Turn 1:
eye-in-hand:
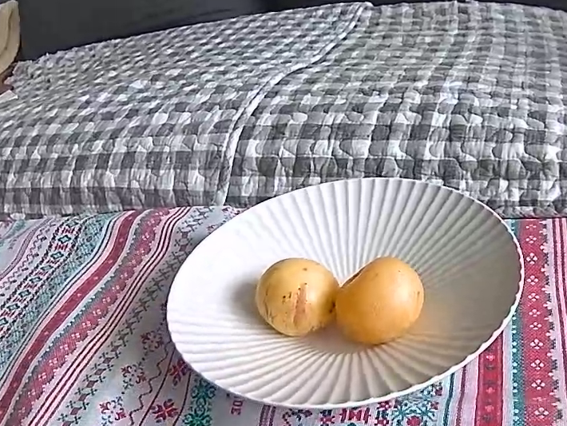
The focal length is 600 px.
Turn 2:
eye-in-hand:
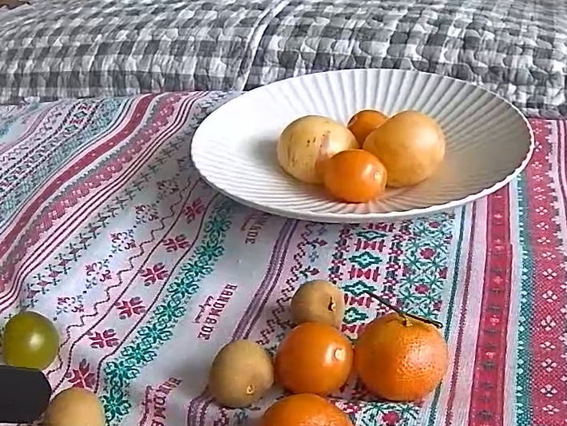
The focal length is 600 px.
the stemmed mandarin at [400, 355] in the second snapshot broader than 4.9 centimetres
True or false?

false

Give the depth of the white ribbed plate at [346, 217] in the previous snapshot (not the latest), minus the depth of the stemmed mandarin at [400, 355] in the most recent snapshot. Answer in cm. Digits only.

18.6

